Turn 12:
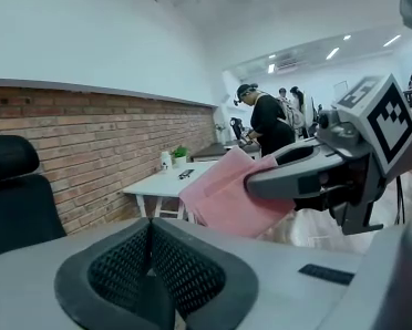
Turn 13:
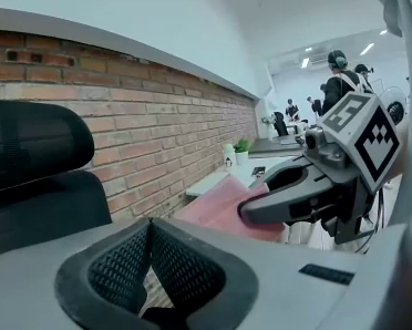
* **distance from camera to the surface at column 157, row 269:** 0.10 meters
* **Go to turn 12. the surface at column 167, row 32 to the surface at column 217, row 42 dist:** 1.43 meters
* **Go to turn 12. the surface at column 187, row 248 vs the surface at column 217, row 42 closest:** the surface at column 187, row 248
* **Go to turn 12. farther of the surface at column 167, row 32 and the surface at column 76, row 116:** the surface at column 167, row 32
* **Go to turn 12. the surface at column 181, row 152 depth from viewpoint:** 1.85 meters
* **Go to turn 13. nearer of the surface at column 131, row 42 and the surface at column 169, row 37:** the surface at column 131, row 42
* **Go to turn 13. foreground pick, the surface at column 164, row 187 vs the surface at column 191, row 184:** the surface at column 164, row 187
